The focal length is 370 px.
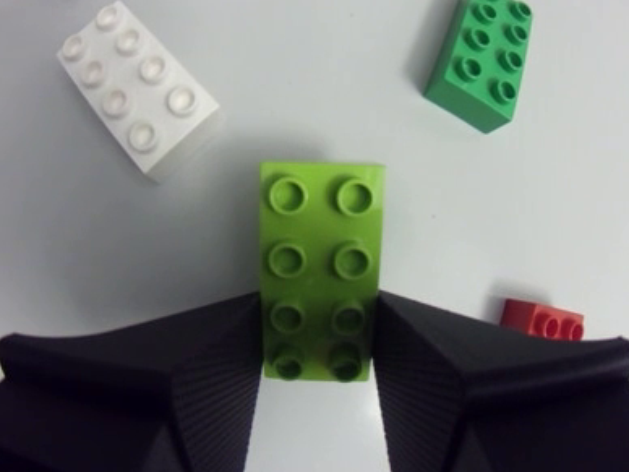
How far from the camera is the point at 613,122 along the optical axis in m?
0.148

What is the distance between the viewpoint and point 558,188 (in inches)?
5.50

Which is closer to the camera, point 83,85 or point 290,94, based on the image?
point 83,85

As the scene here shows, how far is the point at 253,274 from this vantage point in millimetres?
122

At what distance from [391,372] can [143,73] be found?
0.110 m

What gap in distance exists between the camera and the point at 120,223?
11.7 cm

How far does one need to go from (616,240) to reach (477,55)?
124mm

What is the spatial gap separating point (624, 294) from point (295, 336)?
177mm

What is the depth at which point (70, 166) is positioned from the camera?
0.115 m

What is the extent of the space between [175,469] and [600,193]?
0.199 m

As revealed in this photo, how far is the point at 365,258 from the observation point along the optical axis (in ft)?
0.309

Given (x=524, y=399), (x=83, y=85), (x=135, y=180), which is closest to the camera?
(x=524, y=399)

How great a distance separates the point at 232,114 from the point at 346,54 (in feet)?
0.162

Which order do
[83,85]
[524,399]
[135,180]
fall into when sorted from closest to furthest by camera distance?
[524,399] → [83,85] → [135,180]

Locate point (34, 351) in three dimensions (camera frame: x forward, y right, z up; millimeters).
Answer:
(41, -41, -18)

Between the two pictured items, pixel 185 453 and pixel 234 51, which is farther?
pixel 234 51

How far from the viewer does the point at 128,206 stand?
0.117 metres

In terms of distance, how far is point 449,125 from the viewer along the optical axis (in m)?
0.133

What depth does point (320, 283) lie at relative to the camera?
3.79 inches

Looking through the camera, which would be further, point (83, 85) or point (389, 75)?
point (389, 75)

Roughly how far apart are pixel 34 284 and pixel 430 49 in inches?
7.28

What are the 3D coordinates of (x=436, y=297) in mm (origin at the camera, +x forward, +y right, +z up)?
(130, 45, -23)

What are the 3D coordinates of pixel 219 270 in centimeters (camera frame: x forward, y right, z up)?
(12.1, -3.2, -1.2)
